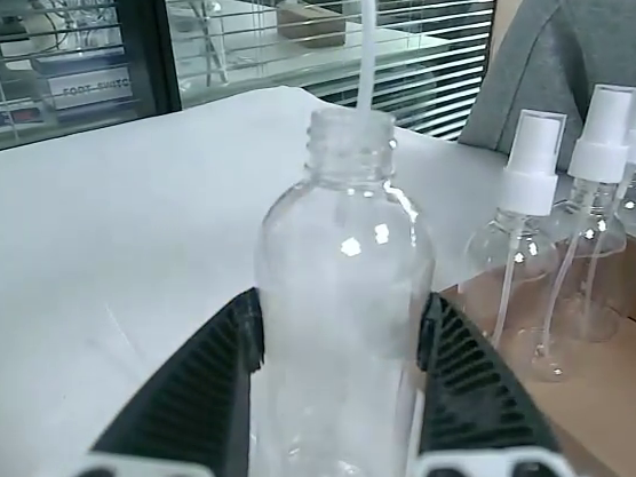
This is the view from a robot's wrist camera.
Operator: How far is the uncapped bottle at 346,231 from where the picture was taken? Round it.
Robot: Somewhere near 12cm.
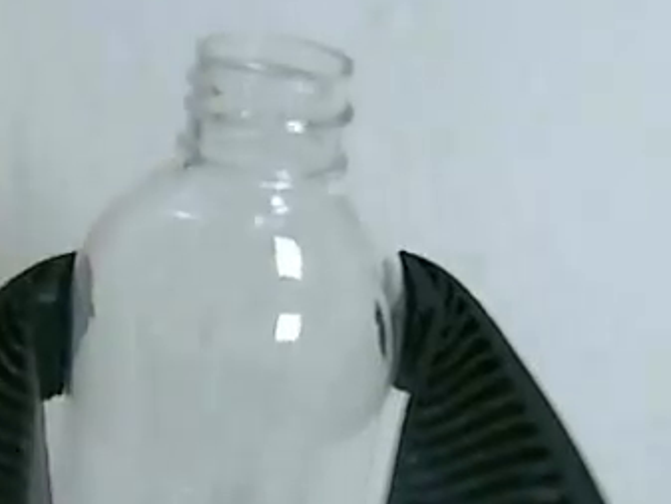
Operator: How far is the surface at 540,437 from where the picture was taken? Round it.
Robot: Somewhere near 10cm.
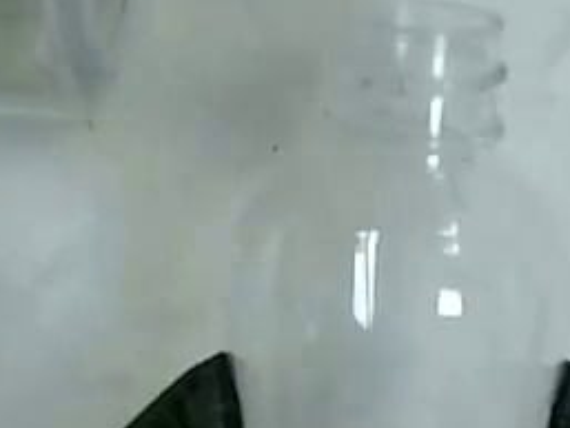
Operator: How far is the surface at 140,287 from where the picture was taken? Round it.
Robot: Somewhere near 17cm.
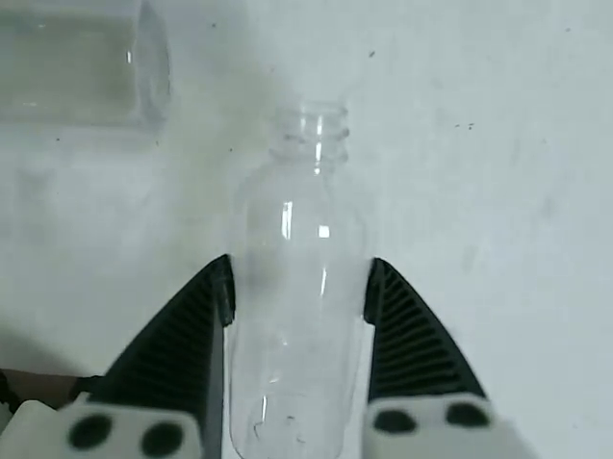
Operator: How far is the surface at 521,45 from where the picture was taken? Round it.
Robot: Somewhere near 16cm.
